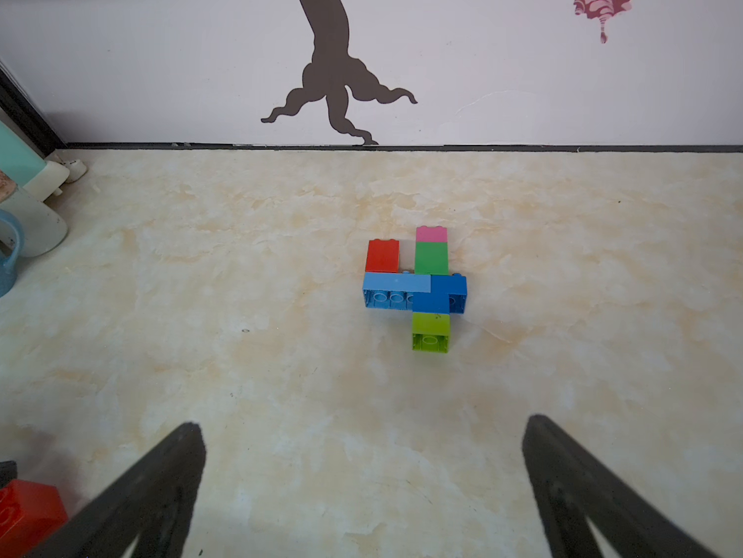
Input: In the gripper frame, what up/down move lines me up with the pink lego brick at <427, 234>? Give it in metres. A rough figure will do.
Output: Down by 0.05 metres.
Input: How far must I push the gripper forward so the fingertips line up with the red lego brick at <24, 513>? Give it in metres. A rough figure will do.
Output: About 0.06 metres.
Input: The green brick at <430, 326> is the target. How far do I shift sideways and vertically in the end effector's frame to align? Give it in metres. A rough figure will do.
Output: Right by 0.05 metres, down by 0.09 metres.
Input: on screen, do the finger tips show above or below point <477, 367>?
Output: Below.
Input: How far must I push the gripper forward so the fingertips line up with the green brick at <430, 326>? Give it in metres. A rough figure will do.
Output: About 0.16 metres.
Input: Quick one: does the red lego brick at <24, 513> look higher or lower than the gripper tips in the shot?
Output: Lower.
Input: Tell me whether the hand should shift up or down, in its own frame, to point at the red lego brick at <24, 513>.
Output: Down.
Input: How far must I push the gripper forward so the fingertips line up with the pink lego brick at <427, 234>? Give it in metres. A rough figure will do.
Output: About 0.26 metres.
